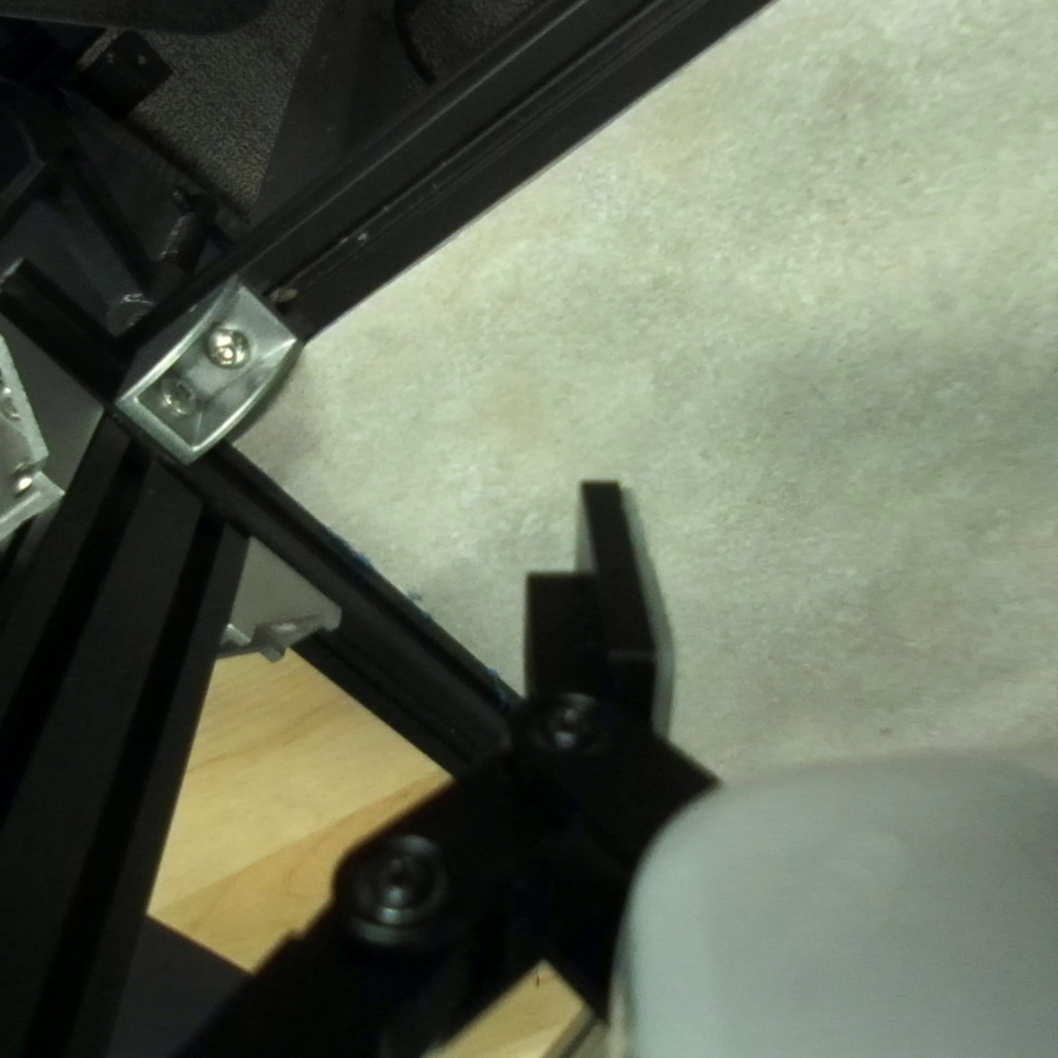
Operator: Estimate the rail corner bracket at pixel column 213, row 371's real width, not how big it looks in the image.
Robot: 2 centimeters.
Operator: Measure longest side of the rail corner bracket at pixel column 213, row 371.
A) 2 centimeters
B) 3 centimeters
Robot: B) 3 centimeters
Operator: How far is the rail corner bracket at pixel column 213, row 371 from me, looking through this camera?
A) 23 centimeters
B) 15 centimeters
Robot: A) 23 centimeters
